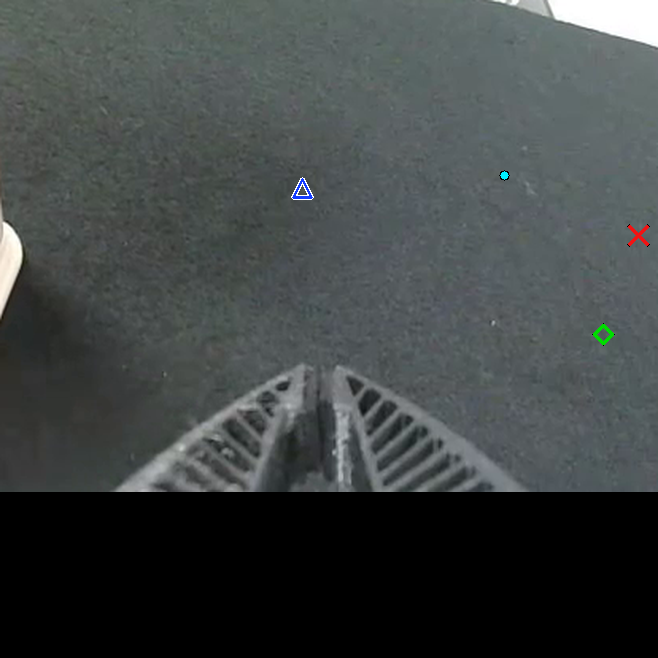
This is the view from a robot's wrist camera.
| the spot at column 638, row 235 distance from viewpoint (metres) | 0.318 |
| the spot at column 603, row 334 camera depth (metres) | 0.273 |
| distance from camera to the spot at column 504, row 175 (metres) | 0.325 |
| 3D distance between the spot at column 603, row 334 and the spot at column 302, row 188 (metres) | 0.131 |
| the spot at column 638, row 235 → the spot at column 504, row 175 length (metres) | 0.066 |
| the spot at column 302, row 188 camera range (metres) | 0.291 |
